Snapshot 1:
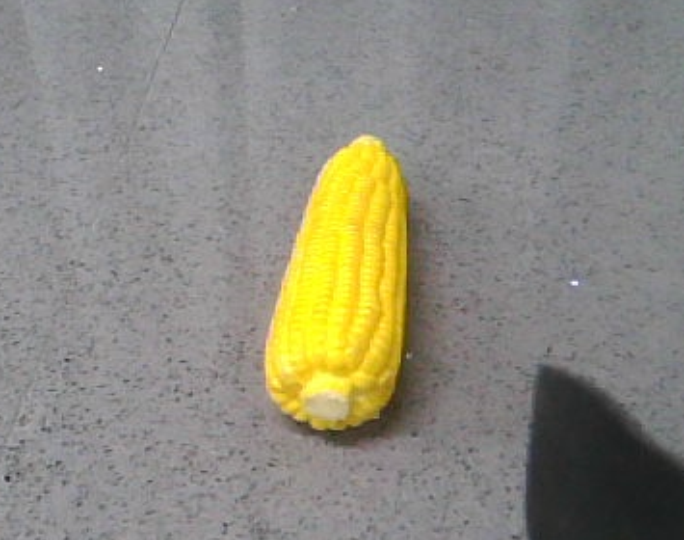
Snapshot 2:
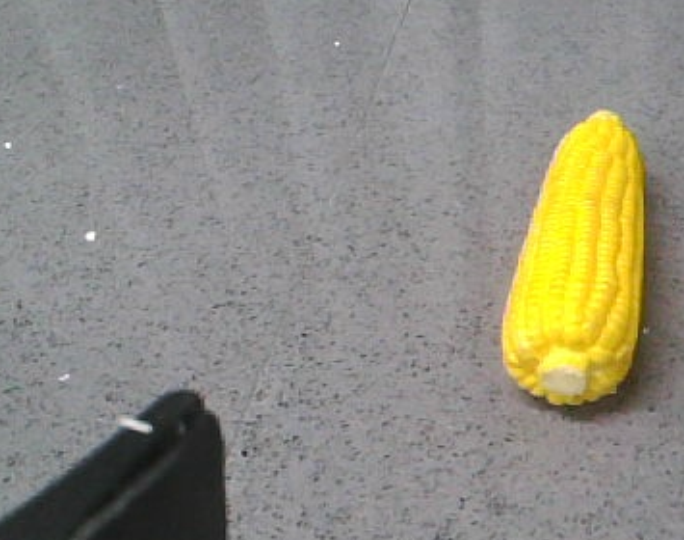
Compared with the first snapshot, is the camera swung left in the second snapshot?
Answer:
yes
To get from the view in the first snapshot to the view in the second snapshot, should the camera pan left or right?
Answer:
left
